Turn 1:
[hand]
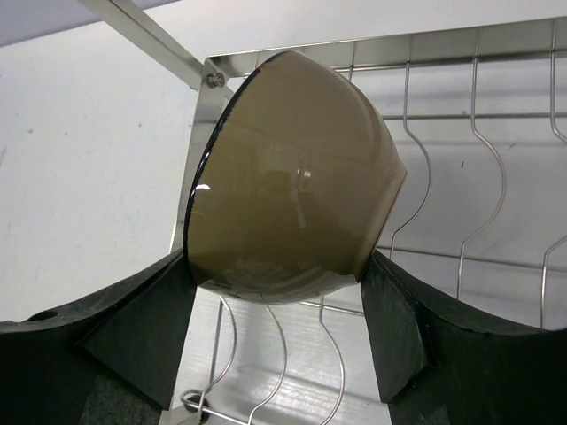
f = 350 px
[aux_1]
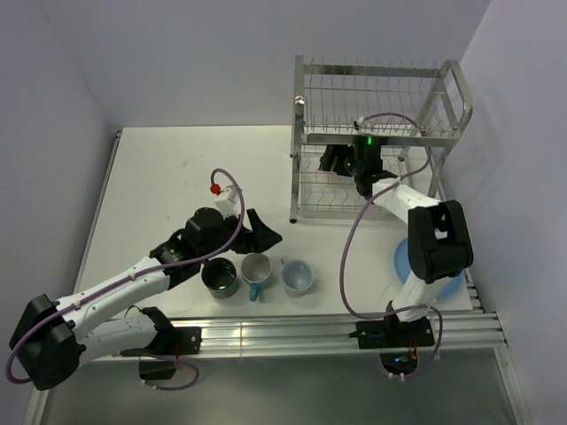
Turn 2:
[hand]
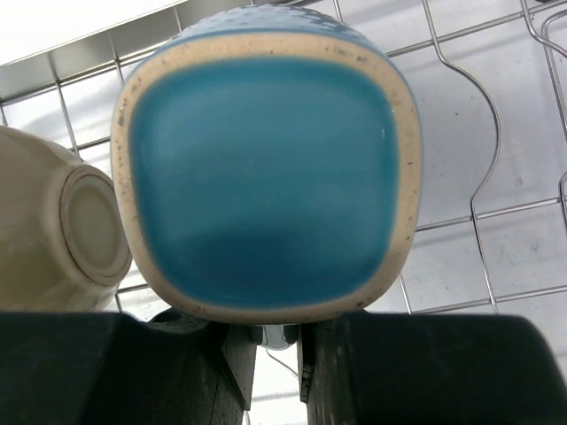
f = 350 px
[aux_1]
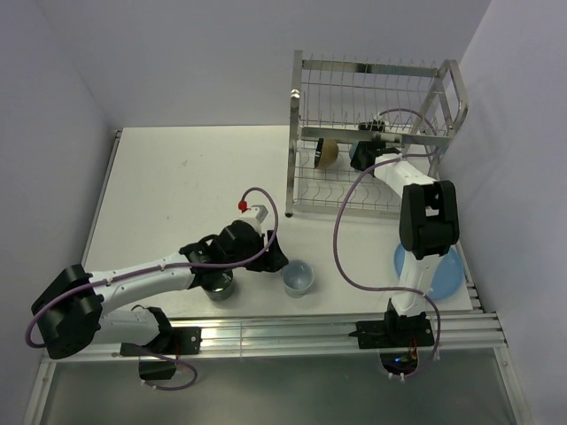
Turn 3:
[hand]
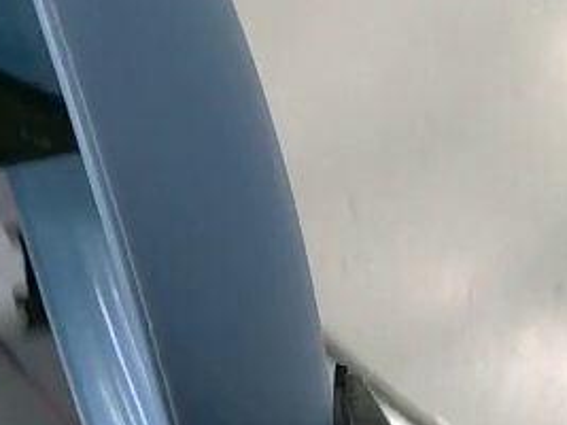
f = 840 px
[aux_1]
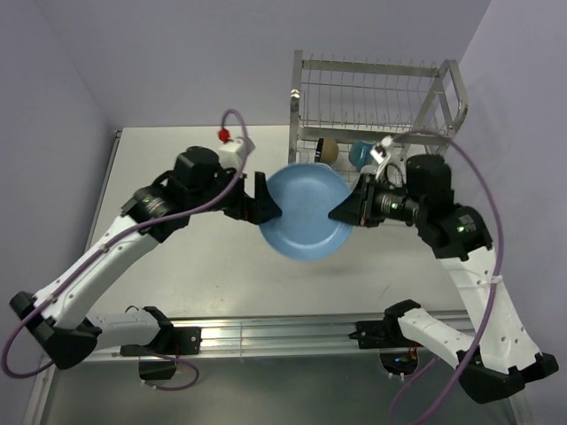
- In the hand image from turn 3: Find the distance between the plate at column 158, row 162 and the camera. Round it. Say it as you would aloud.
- nine centimetres
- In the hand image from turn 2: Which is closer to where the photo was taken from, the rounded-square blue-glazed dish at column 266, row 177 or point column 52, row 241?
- the rounded-square blue-glazed dish at column 266, row 177
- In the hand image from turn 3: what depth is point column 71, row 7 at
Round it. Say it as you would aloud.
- eight centimetres
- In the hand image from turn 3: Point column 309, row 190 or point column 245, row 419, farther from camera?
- point column 309, row 190
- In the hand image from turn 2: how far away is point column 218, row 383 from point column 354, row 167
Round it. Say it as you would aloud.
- five centimetres
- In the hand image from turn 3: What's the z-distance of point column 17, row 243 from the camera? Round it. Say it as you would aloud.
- fifty-eight centimetres
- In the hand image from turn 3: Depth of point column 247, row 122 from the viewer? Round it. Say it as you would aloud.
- ten centimetres
